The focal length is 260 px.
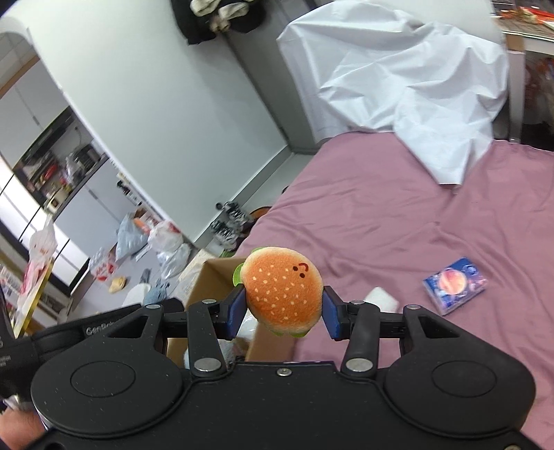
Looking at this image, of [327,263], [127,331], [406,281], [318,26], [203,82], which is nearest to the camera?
[127,331]

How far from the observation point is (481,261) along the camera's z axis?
0.27 meters

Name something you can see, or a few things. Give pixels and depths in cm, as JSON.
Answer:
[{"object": "cardboard box", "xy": [211, 277], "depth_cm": 42.5}, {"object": "small blue printed pack", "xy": [454, 285], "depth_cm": 25.7}, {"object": "plush hamburger", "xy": [282, 294], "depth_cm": 12.4}]

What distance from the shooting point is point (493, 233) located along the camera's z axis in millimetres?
282

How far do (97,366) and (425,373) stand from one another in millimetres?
81

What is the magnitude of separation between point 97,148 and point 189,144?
61.10 inches

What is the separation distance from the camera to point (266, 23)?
1.01 metres

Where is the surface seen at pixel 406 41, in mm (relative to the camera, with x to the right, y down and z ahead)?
(365, -557, 555)

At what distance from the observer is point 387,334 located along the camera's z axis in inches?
3.46

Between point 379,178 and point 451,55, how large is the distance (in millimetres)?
395

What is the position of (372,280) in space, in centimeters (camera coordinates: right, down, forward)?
(12.5, 7.4, 34.6)

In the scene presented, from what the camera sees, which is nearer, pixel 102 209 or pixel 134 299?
pixel 134 299

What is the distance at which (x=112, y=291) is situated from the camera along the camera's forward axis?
5.540ft

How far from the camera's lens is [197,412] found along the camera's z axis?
4.0 centimetres

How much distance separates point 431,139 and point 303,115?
3.662ft

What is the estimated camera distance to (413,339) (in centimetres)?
6.7

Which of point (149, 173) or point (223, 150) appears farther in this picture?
point (223, 150)

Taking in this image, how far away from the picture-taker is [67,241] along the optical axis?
6.842 feet
